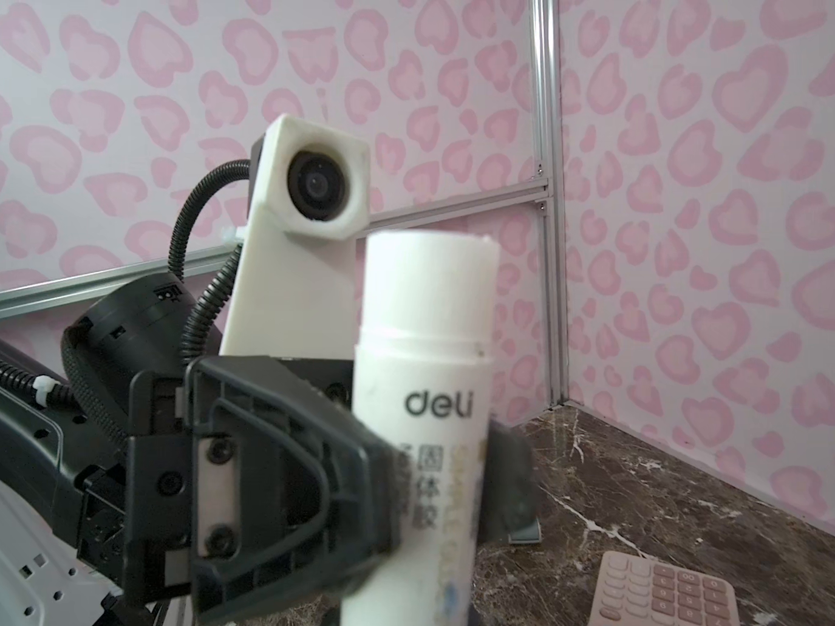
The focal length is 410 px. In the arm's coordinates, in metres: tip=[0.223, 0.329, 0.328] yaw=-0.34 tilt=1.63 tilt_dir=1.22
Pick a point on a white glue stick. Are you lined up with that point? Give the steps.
White glue stick: pixel (422, 385)
Where the gripper would land if lowered vertically: (392, 599)
Gap right in the picture ≈ 0.015 m
Gap up in the picture ≈ -0.007 m, ignoring height (the point only appears above the landing spot because of the viewpoint)
Picture right, in the arm's axes = (cos(yaw), sin(yaw)) = (cos(-0.34), sin(-0.34)) = (0.943, -0.333)
Picture up, in the arm's axes = (-sin(yaw), cos(yaw)) = (0.333, 0.943)
Move = gap right × picture right + gap up × picture up = 0.015 × (0.943, -0.333) + (-0.007) × (0.333, 0.943) = (0.012, -0.012) m
Goal = tip + move = (0.223, 0.329) + (0.012, -0.012) = (0.235, 0.317) m
Length of the move = √(0.012² + (-0.012)²) = 0.017 m
Lined up (within 0.02 m)? 0.017 < 0.02, so yes
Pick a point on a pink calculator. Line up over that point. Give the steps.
Pink calculator: pixel (665, 618)
Where the gripper would land if lowered vertically: (392, 599)
Gap right in the picture ≈ 0.203 m
Gap up in the picture ≈ 0.195 m, ignoring height (the point only appears below the landing spot because of the viewpoint)
Picture right, in the arm's axes = (cos(yaw), sin(yaw)) = (cos(-0.34), sin(-0.34)) = (0.943, -0.333)
Picture up, in the arm's axes = (-sin(yaw), cos(yaw)) = (0.333, 0.943)
Move = gap right × picture right + gap up × picture up = 0.203 × (0.943, -0.333) + 0.195 × (0.333, 0.943) = (0.256, 0.116) m
Goal = tip + move = (0.223, 0.329) + (0.256, 0.116) = (0.479, 0.445) m
Length of the move = √(0.256² + 0.116²) = 0.281 m
Lined up before the move (within 0.02 m)? 0.281 ≥ 0.02, so no
